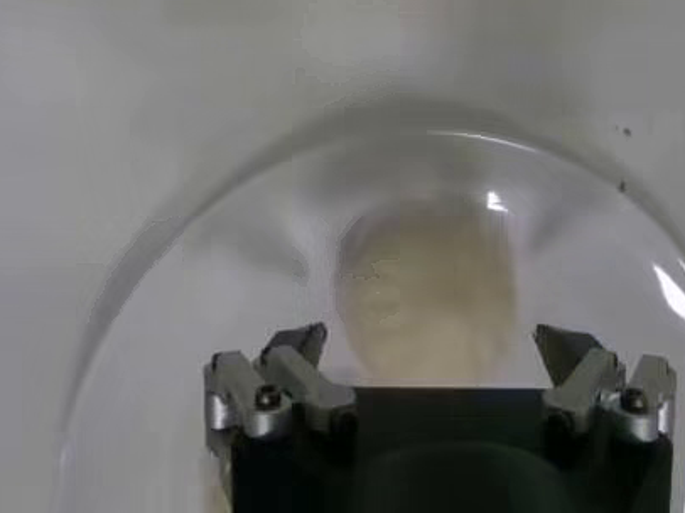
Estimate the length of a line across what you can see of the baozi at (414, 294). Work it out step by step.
True size: about 8.7 cm
Endpoints: (338, 303), (512, 284)
Size in pixels = sqrt((512 - 338)^2 + (303 - 284)^2) = 175 px
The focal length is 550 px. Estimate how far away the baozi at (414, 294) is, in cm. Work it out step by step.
Depth = focal length * true size / size in pixels = 550 * 8.7 / 175 = 27.3 cm
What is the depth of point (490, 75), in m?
0.286
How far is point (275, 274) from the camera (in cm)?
26.0
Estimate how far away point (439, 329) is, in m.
0.268
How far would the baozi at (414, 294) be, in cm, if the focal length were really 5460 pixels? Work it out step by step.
Depth = focal length * true size / size in pixels = 5460 * 8.7 / 175 = 271.4 cm
